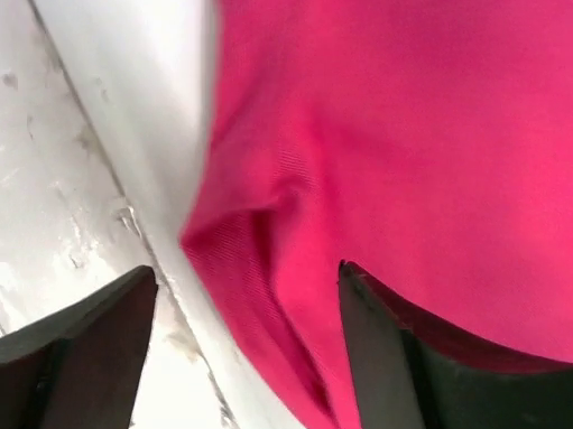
* **viewer distance to the spot at x=177, y=269:** 0.235 m
* **the spot at x=391, y=371 depth:** 0.091 m
* **point-to-point distance the spot at x=107, y=229–the spot at x=177, y=269:** 0.042 m
* **depth at the spot at x=107, y=229:** 0.226 m
